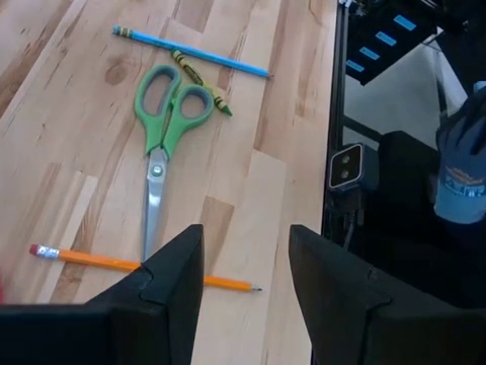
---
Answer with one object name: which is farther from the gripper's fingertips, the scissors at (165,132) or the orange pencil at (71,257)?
scissors
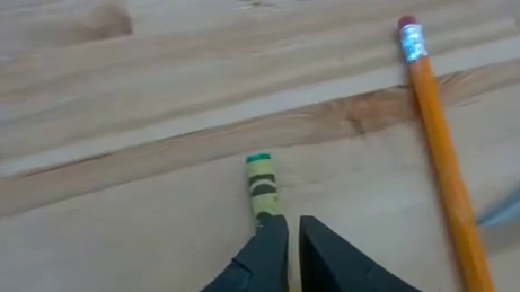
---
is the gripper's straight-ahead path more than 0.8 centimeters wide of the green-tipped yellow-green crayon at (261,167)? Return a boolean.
True
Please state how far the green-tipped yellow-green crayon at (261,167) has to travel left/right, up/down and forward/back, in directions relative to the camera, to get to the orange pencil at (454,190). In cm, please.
right: 6.6, down: 0.8 and forward: 0.2
